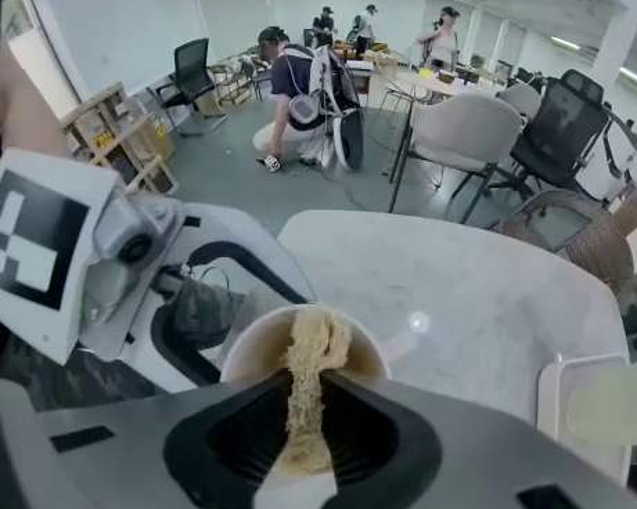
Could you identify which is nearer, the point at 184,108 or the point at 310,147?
the point at 310,147

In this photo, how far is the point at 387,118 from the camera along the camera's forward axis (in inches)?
74.98

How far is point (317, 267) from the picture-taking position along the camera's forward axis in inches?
8.94

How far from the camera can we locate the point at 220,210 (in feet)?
0.398

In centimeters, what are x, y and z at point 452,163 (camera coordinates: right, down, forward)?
(63.5, -43.5, 86.8)

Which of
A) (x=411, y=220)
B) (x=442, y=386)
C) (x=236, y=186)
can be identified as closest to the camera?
(x=442, y=386)

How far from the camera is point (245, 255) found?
12.6 centimetres

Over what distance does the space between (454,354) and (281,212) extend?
3.912 ft

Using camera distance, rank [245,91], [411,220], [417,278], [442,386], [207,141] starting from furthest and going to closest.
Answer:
[245,91] > [207,141] > [411,220] > [417,278] > [442,386]

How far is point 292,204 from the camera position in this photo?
4.218 feet

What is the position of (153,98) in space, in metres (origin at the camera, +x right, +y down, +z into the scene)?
(-1.678, -1.637, 1.523)

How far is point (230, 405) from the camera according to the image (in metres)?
0.061

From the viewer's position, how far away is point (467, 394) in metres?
0.151

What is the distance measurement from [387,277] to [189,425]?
20.8cm

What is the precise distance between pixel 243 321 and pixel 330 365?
13.0 centimetres

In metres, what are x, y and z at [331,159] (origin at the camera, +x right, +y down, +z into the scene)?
(0.102, -0.715, 1.507)

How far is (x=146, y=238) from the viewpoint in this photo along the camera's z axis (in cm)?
8.3

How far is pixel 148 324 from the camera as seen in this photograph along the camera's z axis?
3.72 inches

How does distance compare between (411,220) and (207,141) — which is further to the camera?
(207,141)

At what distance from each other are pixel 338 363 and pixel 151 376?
109 millimetres

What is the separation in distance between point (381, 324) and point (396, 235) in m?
0.112

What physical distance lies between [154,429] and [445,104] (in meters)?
0.952

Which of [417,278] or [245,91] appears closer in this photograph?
[417,278]
